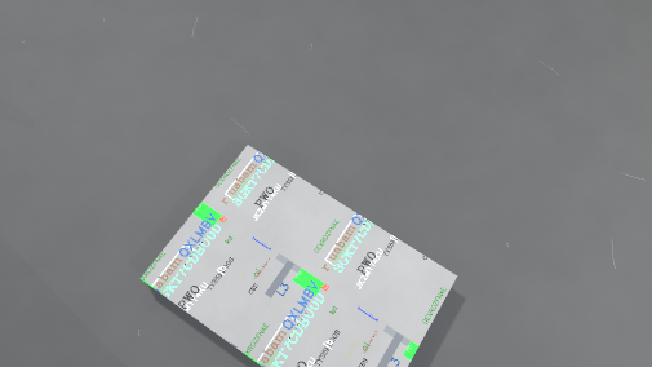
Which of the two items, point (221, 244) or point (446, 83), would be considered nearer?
point (221, 244)

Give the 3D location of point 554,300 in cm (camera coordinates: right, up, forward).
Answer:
(21.0, -10.7, 45.6)

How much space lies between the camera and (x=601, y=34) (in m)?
0.582

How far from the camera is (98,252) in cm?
44.4

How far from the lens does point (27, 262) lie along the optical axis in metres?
0.436

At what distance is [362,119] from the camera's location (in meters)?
0.517

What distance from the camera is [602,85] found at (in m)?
0.553

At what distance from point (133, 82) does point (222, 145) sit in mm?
123

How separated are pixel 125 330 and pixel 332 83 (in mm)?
317

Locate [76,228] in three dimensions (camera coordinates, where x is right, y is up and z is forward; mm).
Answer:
(-233, -42, 452)

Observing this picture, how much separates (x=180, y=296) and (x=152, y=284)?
2.6 centimetres

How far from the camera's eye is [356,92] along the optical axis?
1.737 ft

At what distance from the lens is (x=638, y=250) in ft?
1.578

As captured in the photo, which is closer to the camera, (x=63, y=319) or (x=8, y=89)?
(x=63, y=319)

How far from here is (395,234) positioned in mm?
471

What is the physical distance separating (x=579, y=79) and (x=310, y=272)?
37.3 cm
